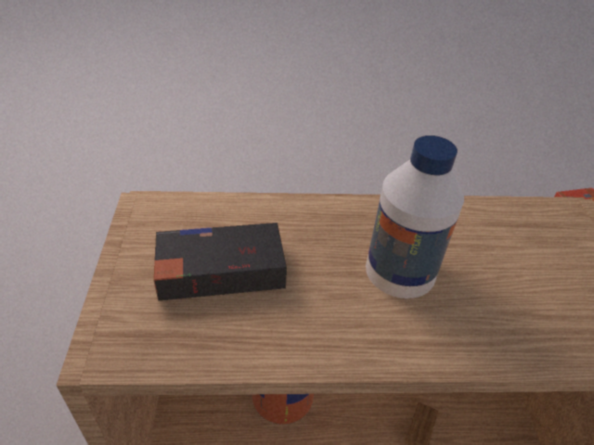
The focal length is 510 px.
Euclidean distance the box seen at (x=218, y=260) to the bottle seen at (x=415, y=220): 15.5 cm.
sensor-to-bottle seen at (x=415, y=220) distance: 35.7 cm.
further back: point (x=497, y=307) or point (x=472, y=395): Point (x=472, y=395).
the box seen at (x=218, y=260) distance from lens: 39.9 cm.
